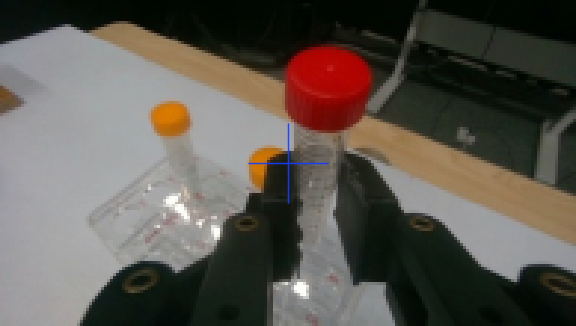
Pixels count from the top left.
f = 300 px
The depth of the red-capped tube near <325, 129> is 6.2 cm.
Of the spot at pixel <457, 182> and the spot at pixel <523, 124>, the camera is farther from the spot at pixel <523, 124>.
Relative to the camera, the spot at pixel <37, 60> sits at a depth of 42.1 cm.
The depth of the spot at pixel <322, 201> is 9.6 cm.
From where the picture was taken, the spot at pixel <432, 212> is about 27.7 cm away.
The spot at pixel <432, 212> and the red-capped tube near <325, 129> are 25.7 cm apart.
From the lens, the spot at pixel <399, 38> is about 193.6 cm away.
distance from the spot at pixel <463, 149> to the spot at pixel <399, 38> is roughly 100.8 cm
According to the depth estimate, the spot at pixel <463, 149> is 127.6 cm from the camera.
